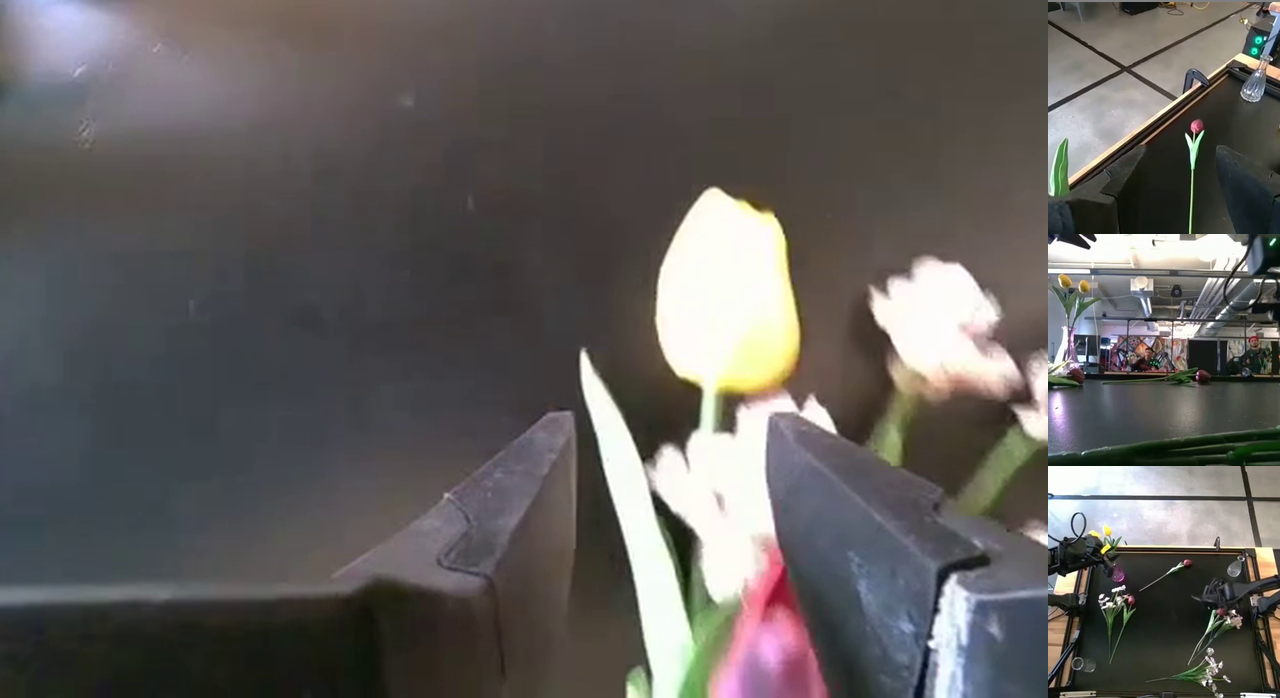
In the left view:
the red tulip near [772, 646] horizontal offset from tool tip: Right: 2.5 cm.
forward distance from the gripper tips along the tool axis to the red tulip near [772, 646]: 2.5 cm.
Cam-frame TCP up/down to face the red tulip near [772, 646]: Down.
